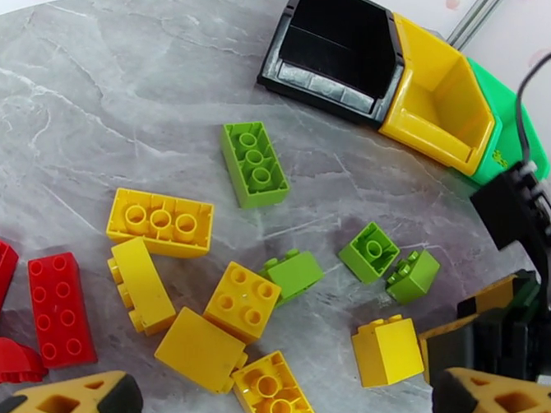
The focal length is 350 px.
Would the green brick at <258, 178> lead if the yellow brick at <135, 274> and the green brick at <258, 178> got reeled in toward the camera together? -> No
Listing the yellow brick at <135, 274> and the green brick at <258, 178> by position from left to right, someone accidentally reversed the order. Which ended up first, the yellow brick at <135, 274> or the green brick at <258, 178>? -> The green brick
Would pushing the yellow brick at <135, 274> toward the gripper mean moving it rightward in the camera's view? -> Yes
Would a line sliding down from the top of the photo reach the yellow brick at <135, 274> before the green brick at <258, 178>? -> No
If you rotated this photo by 180 degrees, would the green brick at <258, 178> be the lower of the two, compared with the yellow brick at <135, 274>? -> Yes
